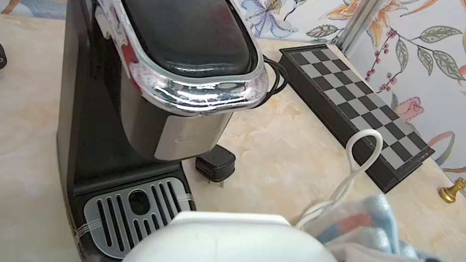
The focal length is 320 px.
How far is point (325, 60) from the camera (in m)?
0.705
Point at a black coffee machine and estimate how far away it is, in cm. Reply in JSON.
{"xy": [165, 68], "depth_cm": 18.2}
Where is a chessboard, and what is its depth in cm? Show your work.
Location: (335, 92)
Edge pixels: (299, 47), (410, 173)
Size in pixels = sqrt((410 - 299)**2 + (173 - 47)**2) = 168 px
Physical size ~ 31.3 cm
Depth = focal length * physical size / size in pixels = 320 * 31.3 / 168 = 59.6 cm
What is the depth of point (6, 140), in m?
0.351
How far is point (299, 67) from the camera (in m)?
0.641
